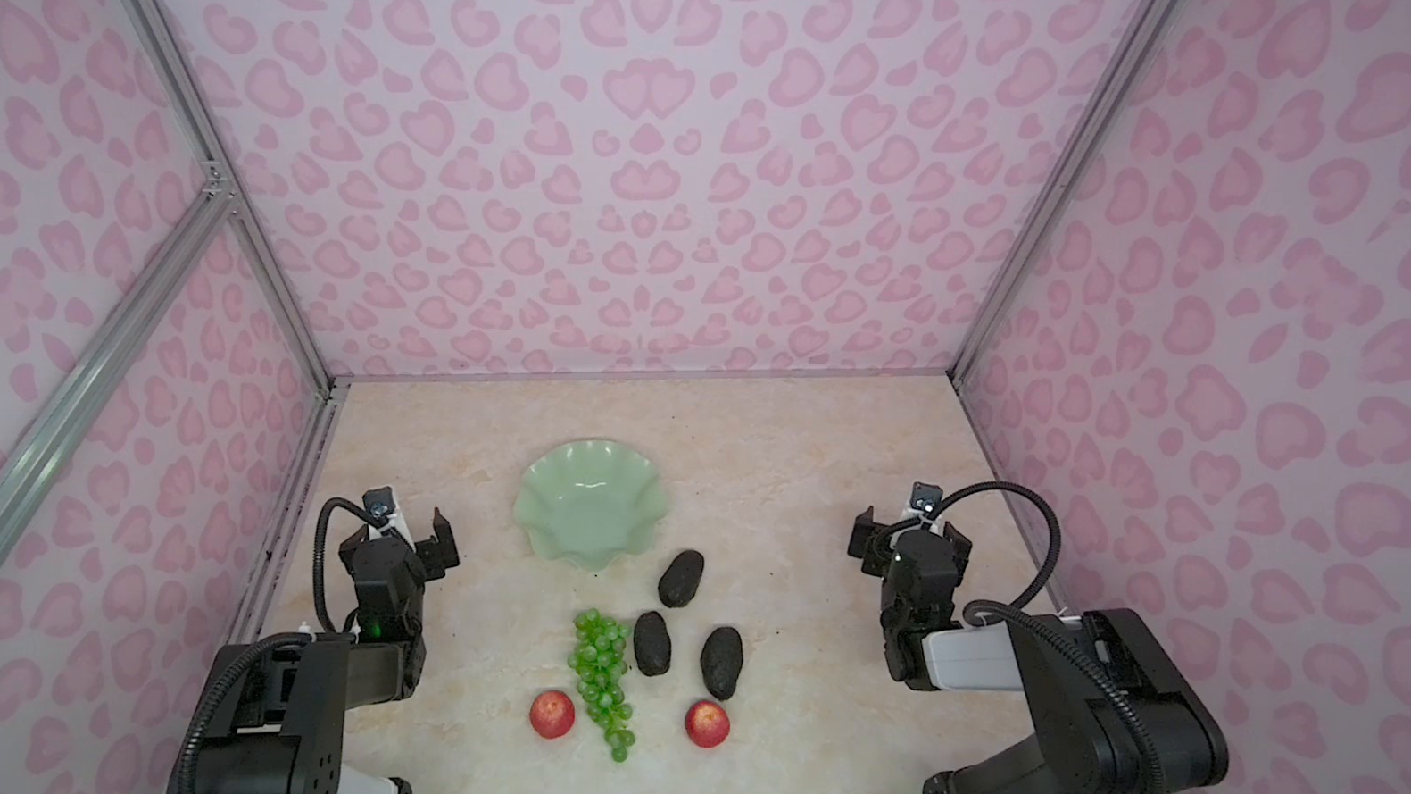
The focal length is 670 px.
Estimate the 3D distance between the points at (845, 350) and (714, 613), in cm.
57.3
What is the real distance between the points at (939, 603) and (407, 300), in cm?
91.1
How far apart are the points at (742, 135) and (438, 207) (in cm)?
45.7
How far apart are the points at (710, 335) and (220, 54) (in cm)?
82.0
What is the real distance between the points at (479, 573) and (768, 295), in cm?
66.1
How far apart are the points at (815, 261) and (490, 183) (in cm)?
52.9
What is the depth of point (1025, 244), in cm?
103.5
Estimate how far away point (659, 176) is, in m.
0.983
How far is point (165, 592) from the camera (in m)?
0.852
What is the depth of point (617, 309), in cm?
116.0
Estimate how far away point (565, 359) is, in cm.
124.1
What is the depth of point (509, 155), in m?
0.956
